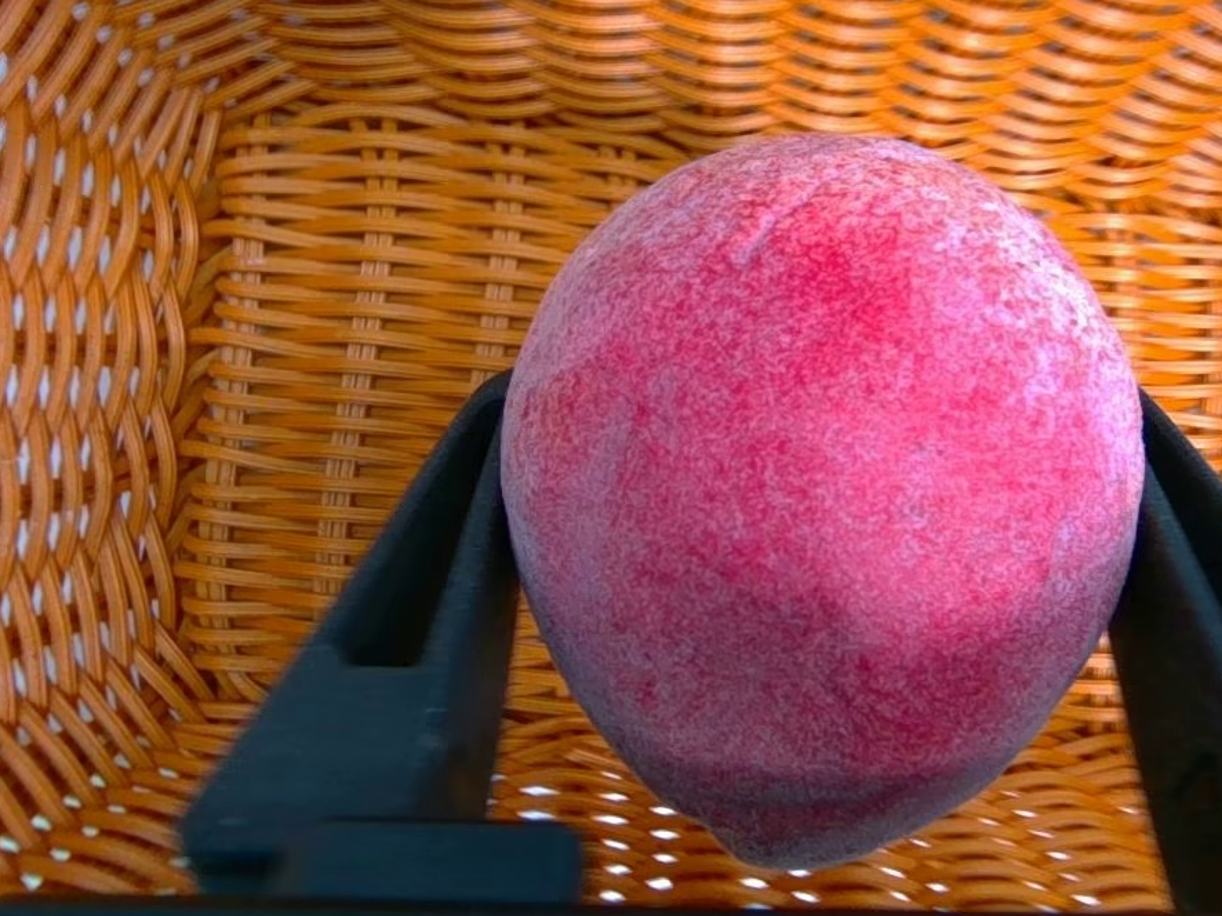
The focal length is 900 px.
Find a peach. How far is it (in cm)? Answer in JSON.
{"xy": [819, 455], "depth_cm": 7.8}
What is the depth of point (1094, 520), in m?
0.085
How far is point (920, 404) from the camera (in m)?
0.079
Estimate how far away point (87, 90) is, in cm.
15.2
